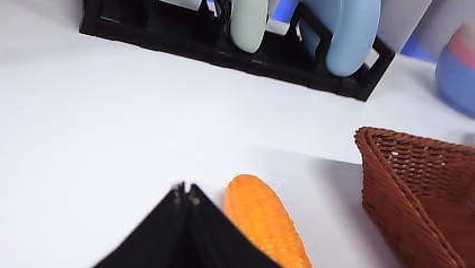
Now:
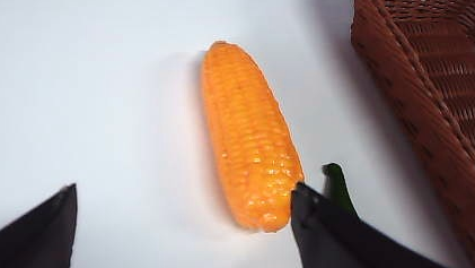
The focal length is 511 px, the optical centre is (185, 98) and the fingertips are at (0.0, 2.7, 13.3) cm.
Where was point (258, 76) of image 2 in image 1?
[276, 198]
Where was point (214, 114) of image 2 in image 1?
[235, 223]
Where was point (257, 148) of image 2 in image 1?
[274, 249]
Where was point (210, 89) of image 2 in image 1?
[232, 205]
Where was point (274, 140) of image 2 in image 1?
[289, 246]
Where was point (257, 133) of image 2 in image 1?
[274, 238]
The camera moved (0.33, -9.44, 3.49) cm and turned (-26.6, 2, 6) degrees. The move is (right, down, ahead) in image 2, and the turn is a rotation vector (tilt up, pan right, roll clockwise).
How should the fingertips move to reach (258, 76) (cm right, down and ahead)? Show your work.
Match in image 1: (276, 198)
Lens distortion: small
Without the rotation = (276, 198) rotated by (26.6, -2, -6) degrees = (257, -53)
Disparity in y = -53 - 76 = -129 px
Pixels from centre = -53 - 98 = -151 px
Depth = (focal length × move down - pixels from centre × move ahead) / disparity = (511 × (-9.44) - (-151) × 3.49) / (-129) = (-4823.84 - (-526.99)) / (-129) = -4296.85 / (-129) = 33.3 cm
Right of the camera = (x - centre x) × depth / focal length = (258 - 185) × 33.3 / 511 = 4.8 cm
Down from the camera = (y - centre y) × depth / focal length = (76 - 98) × 33.3 / 511 = -1.4 cm
Offset = (right, down, depth) - fingertips = (4.8, -1.4, 33.3) - (0.0, 2.7, 13.3) = (4.8, -4.1, 20.0) cm
Is that point where the fingertips would close? no
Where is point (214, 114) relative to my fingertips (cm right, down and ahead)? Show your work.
Match in image 1: (235, 223)
Lens distortion: small
Without the rotation = (235, 223) rotated by (26.6, -2, -6) degrees = (217, -23)
Disparity in y = -23 - 114 = -137 px
Pixels from centre = -23 - 98 = -121 px
Depth = (focal length × move down - pixels from centre × move ahead) / disparity = (511 × (-9.44) - (-121) × 3.49) / (-137) = (-4823.84 - (-422.29)) / (-137) = -4401.55 / (-137) = 32.1 cm
Right of the camera = (x - centre x) × depth / focal length = (214 - 185) × 32.1 / 511 = 1.8 cm
Down from the camera = (y - centre y) × depth / focal length = (114 - 98) × 32.1 / 511 = 1.0 cm
Offset = (right, down, depth) - fingertips = (1.8, 1.0, 32.1) - (0.0, 2.7, 13.3) = (1.8, -1.7, 18.8) cm
Is that point where the fingertips would close? no
